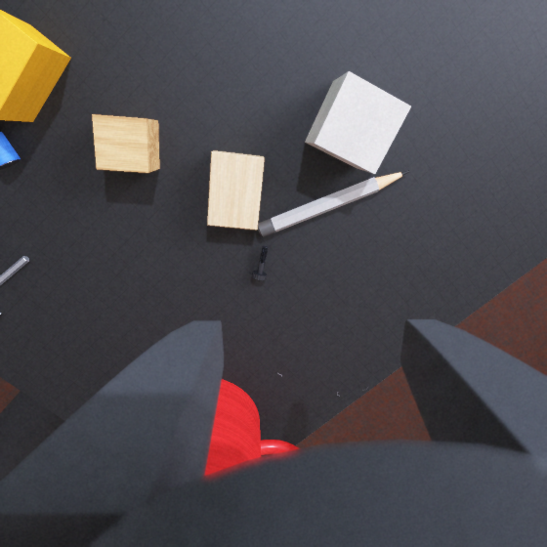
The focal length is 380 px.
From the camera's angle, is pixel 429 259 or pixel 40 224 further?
pixel 429 259

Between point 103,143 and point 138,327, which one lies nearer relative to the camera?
point 103,143

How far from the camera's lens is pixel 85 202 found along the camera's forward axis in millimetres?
227

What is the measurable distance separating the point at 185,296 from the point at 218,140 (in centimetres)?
10.2

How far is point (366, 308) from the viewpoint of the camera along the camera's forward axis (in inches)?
10.35

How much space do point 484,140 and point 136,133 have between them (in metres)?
0.201

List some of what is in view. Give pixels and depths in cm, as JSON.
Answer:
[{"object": "bolt", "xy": [260, 272], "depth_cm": 24.2}, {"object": "pencil", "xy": [326, 203], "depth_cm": 22.7}, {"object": "block", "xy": [234, 189], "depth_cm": 21.2}]

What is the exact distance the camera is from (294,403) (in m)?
0.287

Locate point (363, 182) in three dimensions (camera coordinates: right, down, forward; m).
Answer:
(0.054, -0.055, 0.227)

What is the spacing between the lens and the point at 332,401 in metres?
0.289

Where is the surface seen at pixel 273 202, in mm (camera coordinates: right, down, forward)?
(0, -44, 234)

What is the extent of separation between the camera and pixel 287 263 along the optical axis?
24.8 cm

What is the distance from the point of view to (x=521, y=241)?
25.3cm

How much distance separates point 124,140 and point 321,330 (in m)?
0.172

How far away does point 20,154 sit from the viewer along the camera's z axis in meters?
0.216

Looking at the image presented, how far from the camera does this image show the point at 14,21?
17.2 cm

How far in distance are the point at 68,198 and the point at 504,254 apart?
11.10 inches

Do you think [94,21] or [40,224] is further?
[40,224]
